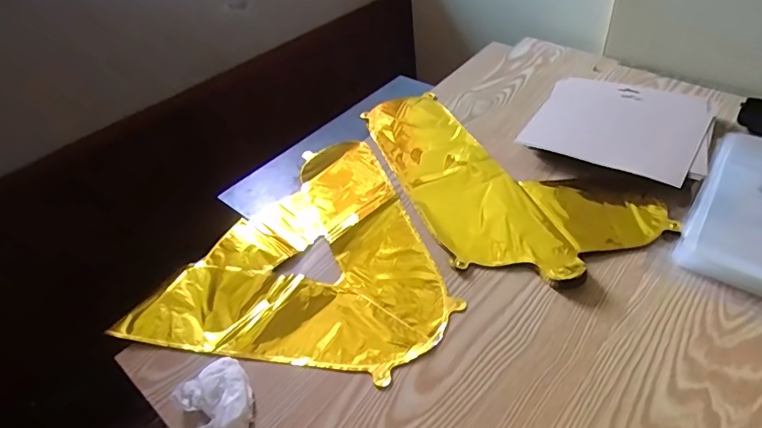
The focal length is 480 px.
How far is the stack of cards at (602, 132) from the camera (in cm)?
61.9
